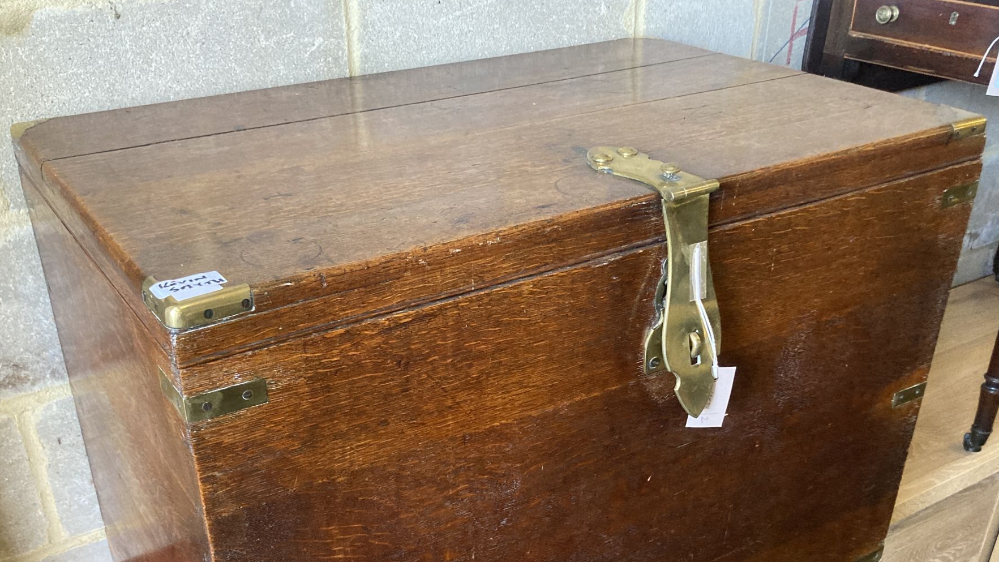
Prompt: How far into the scene is the string tie on tag seen at (986, 55), counting from the camera? Answer in m. Roughly is fine. Just the number.
Response: 1.8

Prompt: what is distance between the string tie on tag seen at (986, 55) and the wooden chest lid seen at (452, 175)
Answer in m. Roughly is fine. Just the number.
Response: 0.8

Prompt: How far is the surface at (479, 262) located from the white auction tag seen at (188, 285)? Answer in m. Roughly is fine. Just the number.
Response: 0.2

Prompt: How far is the oak chest from where the picture was taken? Answer in m. Roughly is fine. Just the number.
Response: 1.3

